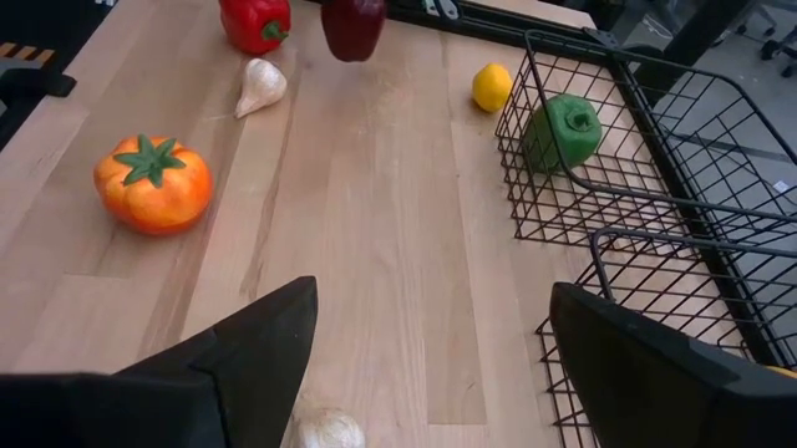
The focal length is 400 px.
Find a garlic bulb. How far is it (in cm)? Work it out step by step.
Position in the image: (264, 88)
Edges: (243, 87), (282, 95)
Span in pixels = sqrt((282 - 243)^2 + (95 - 87)^2) = 40 px
True span ≈ 4.0 cm
Distance from the camera = focal length * true span / span in pixels = 400 * 4.0 / 40 = 40.0 cm
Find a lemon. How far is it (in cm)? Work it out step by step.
Position in the image: (491, 80)
Edges: (481, 108), (501, 66)
Span in pixels = sqrt((501 - 481)^2 + (108 - 66)^2) = 47 px
True span ≈ 5.6 cm
Distance from the camera = focal length * true span / span in pixels = 400 * 5.6 / 47 = 47.7 cm
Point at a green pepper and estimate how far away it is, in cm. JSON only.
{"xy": [574, 126], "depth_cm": 43.7}
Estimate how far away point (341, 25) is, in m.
0.416
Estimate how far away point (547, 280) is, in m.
0.401
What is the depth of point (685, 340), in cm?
7.3
